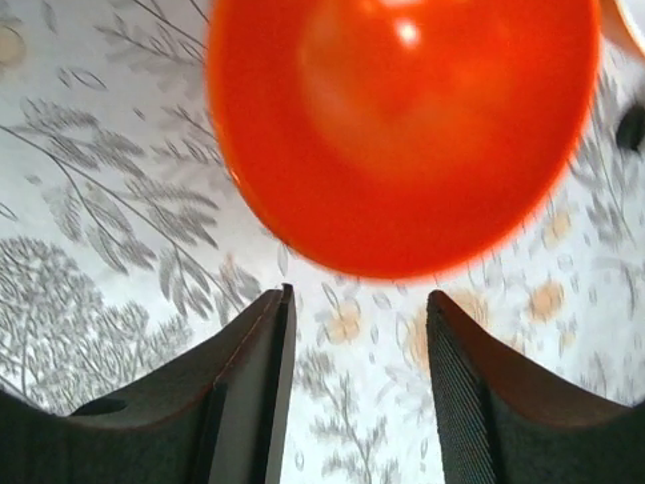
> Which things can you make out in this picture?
I can see an orange bowl, two dark gripper fingers, a cloth or covering with a leafy print, a small black object at the right edge, and part of a pale, orange-sided item in the top right corner.
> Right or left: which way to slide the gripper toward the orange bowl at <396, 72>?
Looks like right.
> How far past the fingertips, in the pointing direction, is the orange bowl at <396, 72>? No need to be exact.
6 cm more.
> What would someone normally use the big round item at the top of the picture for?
Holding or serving food
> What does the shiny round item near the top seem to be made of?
It seems to be made of smooth, glossy plastic.
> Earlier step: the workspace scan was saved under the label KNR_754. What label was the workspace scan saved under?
KNR_754
